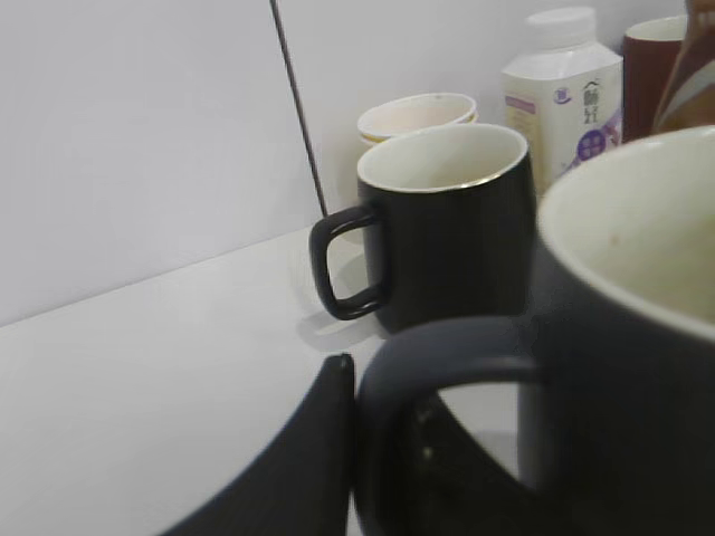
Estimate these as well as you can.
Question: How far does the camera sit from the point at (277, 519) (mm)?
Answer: approx. 63 mm

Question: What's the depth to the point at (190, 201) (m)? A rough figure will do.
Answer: approx. 0.37 m

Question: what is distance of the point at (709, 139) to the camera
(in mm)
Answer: approx. 110 mm

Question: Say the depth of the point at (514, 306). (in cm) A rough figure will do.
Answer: approx. 26 cm

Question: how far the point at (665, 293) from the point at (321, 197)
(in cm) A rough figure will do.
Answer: approx. 30 cm

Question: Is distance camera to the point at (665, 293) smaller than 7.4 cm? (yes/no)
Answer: no

